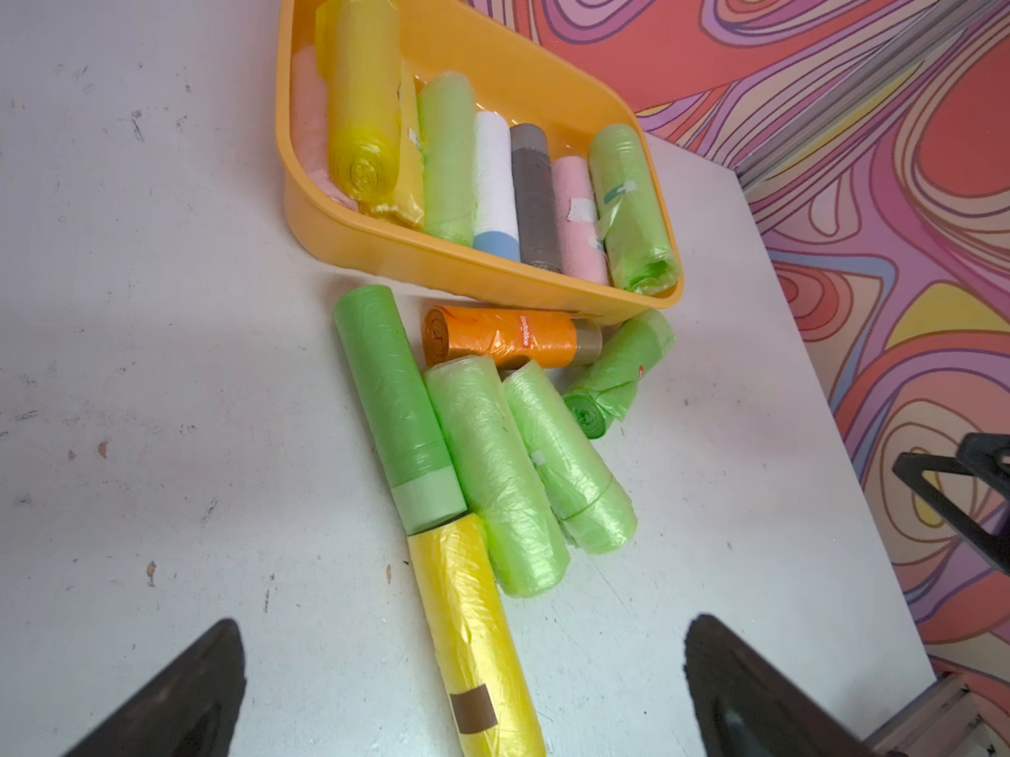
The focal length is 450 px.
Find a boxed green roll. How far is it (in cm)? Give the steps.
Position in the image: (415, 459)
Edge pixels: (357, 289), (438, 524)
Size in pixels = √((438 - 357)² + (524 - 289)²) = 249 px
Real size ≈ 14.4 cm
Distance from the camera = focal length · real size / size in pixels = 450 · 14.4 / 249 = 26.0 cm
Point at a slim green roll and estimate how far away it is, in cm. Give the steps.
Position in the image: (504, 489)
Edge pixels: (463, 489), (531, 463)
Size in pixels = √((531 - 463)² + (489 - 463)²) = 73 px
Real size ≈ 4.6 cm
Distance from the camera = focal length · real size / size in pixels = 450 · 4.6 / 73 = 28.4 cm
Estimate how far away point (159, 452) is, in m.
0.236
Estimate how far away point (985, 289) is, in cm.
53.4
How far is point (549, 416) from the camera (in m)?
0.313
